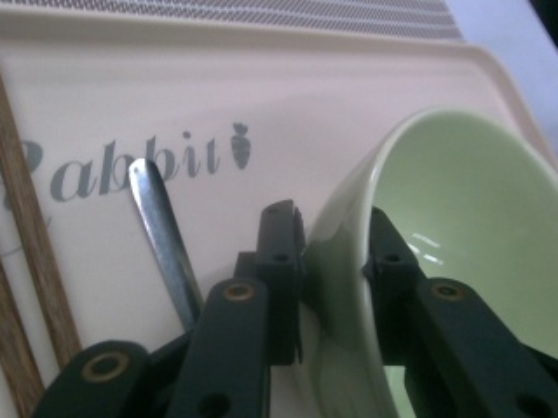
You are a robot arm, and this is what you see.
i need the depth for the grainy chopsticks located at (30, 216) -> 4.1 in
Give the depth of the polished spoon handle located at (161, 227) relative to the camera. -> 4.8 in
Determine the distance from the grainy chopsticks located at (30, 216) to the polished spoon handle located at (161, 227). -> 1.4 in
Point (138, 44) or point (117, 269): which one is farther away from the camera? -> point (138, 44)
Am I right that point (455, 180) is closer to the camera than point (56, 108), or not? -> no
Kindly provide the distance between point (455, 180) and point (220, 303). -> 5.0 in
